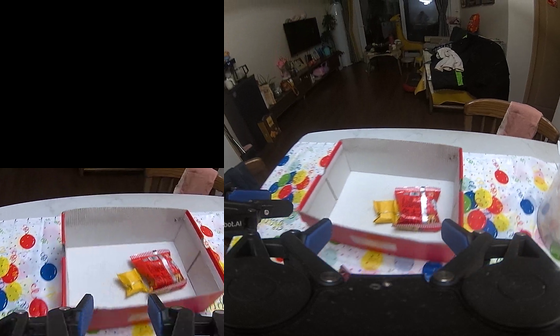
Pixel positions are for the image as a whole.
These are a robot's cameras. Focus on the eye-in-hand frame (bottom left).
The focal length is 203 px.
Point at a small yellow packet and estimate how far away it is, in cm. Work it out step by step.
Location: (131, 284)
Edges: (127, 271), (138, 293)
Apparent size = sqrt((138 - 127)^2 + (293 - 271)^2) = 25 px
True size ≈ 4.9 cm
Distance = focal length * true size / apparent size = 203 * 4.9 / 25 = 39.8 cm
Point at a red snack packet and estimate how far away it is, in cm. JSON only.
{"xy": [157, 270], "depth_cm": 41.3}
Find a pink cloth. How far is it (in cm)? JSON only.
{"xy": [196, 181], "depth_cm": 86.2}
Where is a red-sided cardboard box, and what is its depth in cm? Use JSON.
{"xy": [209, 301], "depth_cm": 34.2}
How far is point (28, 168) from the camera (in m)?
2.091
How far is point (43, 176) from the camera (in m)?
1.977
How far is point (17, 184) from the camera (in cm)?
184.7
